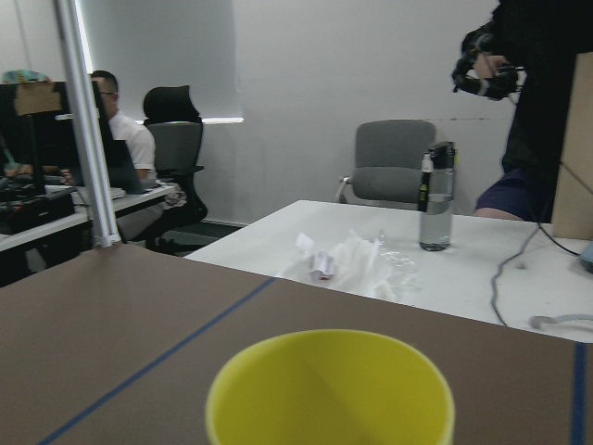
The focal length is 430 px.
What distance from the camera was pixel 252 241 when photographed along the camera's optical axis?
96.9 centimetres

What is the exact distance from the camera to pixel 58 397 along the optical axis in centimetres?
43.4

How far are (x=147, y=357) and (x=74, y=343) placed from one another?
4.28 inches

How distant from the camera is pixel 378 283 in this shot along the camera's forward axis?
76.8cm

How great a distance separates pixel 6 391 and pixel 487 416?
0.474 meters

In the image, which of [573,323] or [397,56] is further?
[397,56]

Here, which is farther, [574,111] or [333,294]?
[574,111]

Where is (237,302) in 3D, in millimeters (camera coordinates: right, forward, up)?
(-81, 589, -106)

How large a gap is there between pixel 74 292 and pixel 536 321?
0.683 metres

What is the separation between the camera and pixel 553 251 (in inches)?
33.80

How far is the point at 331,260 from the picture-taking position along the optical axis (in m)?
0.839

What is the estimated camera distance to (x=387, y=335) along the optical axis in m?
0.497

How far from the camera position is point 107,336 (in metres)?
0.532

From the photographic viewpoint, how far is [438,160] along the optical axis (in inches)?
33.06

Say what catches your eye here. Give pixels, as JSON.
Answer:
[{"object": "seated person", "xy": [140, 145]}, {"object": "water bottle", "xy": [435, 197]}]

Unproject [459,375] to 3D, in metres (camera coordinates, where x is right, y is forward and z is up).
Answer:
(0.160, 0.424, -0.149)

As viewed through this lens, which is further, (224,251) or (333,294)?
(224,251)

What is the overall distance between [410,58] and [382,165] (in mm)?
480
